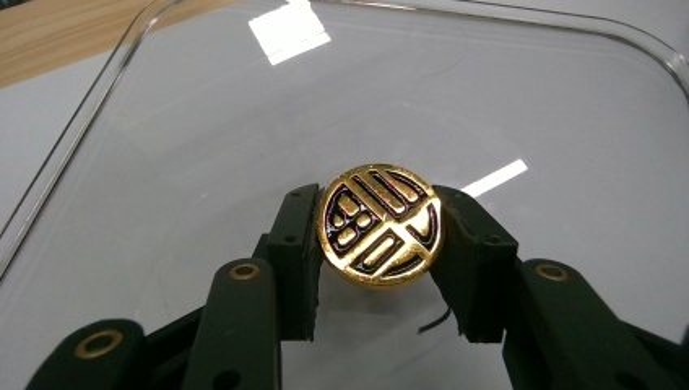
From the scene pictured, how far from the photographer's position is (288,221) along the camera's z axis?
3.26 inches

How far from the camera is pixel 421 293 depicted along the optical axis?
0.377 feet

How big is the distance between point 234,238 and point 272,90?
67mm

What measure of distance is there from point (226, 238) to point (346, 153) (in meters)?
0.055

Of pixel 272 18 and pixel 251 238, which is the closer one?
pixel 251 238

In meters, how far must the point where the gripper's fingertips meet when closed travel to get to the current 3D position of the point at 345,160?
0.033

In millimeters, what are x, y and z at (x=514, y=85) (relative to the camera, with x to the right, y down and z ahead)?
(73, -47, 151)

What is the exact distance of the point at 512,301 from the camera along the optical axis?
0.236 ft

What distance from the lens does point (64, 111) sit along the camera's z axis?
0.157m

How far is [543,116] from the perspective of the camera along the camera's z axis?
0.472ft

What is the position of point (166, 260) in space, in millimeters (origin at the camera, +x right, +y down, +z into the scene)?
(-63, 23, 125)

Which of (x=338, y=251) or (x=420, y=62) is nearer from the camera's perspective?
(x=338, y=251)

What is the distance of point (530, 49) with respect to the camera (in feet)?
0.521

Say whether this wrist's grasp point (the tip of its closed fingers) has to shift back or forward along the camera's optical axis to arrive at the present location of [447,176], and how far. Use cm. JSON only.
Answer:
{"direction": "forward", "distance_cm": 2.0}

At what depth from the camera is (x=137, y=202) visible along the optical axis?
0.442 ft

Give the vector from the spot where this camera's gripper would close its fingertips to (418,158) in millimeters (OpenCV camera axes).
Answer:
(19, -22, 23)

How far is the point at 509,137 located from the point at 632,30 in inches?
3.48

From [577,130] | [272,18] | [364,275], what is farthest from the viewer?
[272,18]

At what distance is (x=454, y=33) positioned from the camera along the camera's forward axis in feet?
0.537

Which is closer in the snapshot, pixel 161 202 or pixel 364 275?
pixel 364 275

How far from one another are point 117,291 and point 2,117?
0.347 feet

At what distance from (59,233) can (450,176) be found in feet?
0.490

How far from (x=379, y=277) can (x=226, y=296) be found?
1.44 inches

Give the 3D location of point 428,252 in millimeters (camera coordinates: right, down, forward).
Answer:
(20, 14, 86)

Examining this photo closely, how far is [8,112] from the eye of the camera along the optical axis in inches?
6.18

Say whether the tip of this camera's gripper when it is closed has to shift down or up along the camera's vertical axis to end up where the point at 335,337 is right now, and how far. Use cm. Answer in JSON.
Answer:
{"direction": "down", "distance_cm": 3.8}

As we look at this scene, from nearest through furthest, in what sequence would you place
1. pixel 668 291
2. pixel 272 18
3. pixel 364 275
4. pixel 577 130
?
pixel 364 275 → pixel 668 291 → pixel 577 130 → pixel 272 18
